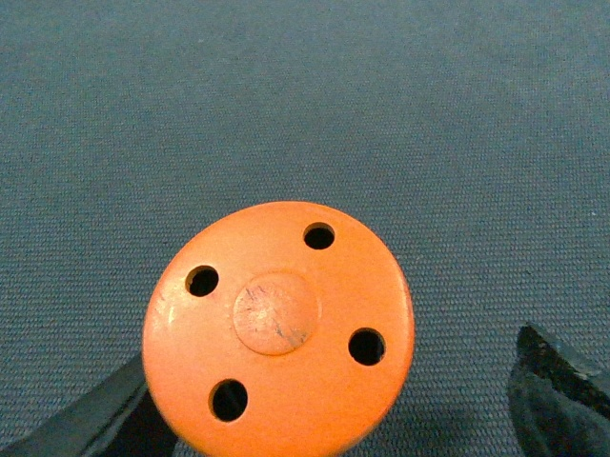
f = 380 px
Pixel (545, 162) vs pixel (204, 429): how much deeper into the scene is the first? Give it in cm. Leave out the unit.
11.8

Can you see whether pixel (505, 227) or pixel (175, 70) is farther from the camera?
pixel (175, 70)

For this photo, is pixel (505, 310) or pixel (244, 200) closer to the camera?
pixel (505, 310)

Compute the depth of pixel (115, 163) in camera coordinates. Give it in cm. Leave out the unit.
19.2

